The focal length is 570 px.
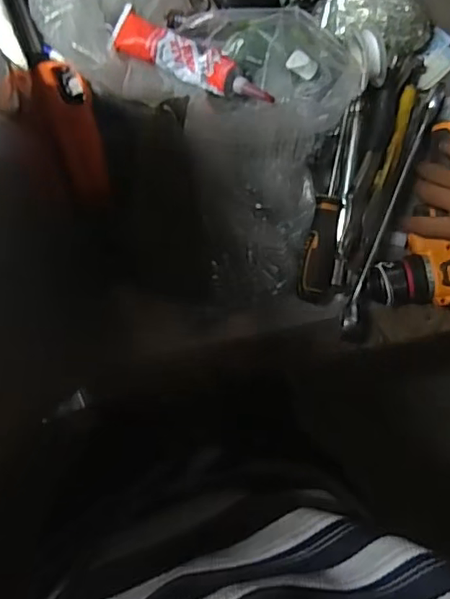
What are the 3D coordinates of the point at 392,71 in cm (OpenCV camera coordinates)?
(17.1, -23.3, 55.1)

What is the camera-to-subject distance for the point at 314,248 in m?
0.564

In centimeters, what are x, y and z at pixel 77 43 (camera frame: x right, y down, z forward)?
(-13.4, -24.1, 55.0)

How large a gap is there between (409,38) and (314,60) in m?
0.109

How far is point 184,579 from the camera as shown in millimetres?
423

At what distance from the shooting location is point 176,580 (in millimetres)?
425

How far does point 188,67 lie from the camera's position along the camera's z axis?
0.557m

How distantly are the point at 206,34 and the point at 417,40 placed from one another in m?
0.218

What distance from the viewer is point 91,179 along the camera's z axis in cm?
59.0

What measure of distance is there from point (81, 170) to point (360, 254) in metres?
0.292

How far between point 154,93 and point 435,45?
0.998 feet

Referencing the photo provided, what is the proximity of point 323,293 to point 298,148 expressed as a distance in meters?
0.147

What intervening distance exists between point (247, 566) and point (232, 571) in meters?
0.011

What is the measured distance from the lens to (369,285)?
22.43 inches

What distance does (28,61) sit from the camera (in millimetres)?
564

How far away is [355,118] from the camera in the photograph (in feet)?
1.892

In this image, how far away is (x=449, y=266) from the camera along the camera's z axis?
21.64 inches

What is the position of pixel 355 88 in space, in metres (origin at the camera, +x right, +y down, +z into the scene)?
(0.127, -0.205, 0.529)
